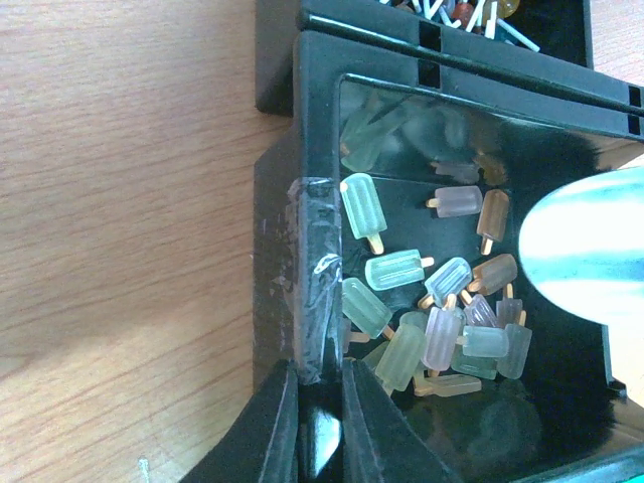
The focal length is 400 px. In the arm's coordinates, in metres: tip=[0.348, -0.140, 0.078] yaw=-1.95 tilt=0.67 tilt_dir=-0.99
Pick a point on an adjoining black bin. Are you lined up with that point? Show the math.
Adjoining black bin: pixel (535, 427)
Where the gripper would land if lowered straight down: (321, 385)
Gap right in the image ≈ 0.101 m
Gap up in the image ≈ -0.031 m
Image right, in the arm's axes = (cos(yaw), sin(yaw)) = (cos(-1.95), sin(-1.95)) = (-0.370, -0.929)
Image up, in the arm's axes = (-sin(yaw), cos(yaw)) = (0.929, -0.370)
Move = gap right × image right + gap up × image up = 0.101 × (-0.370, -0.929) + (-0.031) × (0.929, -0.370) = (-0.066, -0.082) m
New position = tip + move = (0.348, -0.140) + (-0.066, -0.082) = (0.282, -0.222) m
Distance to move = √((-0.066)² + (-0.082)²) = 0.105 m
Lined up (within 0.02 m)? 0.105 ≥ 0.02, so no
